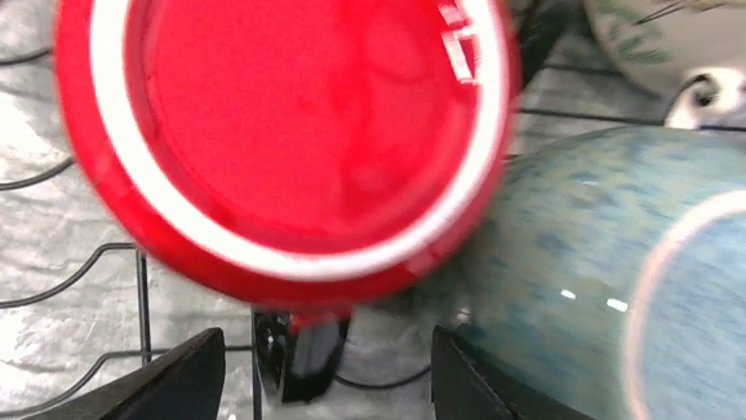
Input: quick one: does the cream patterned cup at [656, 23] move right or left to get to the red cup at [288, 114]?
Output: left
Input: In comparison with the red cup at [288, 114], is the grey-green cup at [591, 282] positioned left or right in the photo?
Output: right
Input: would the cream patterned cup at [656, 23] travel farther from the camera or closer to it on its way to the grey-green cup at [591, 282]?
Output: closer
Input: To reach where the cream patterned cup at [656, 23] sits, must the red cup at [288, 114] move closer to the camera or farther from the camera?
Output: farther
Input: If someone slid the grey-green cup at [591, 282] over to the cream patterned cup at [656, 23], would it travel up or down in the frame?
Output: up
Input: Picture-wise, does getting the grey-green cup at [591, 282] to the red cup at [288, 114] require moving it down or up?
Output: up
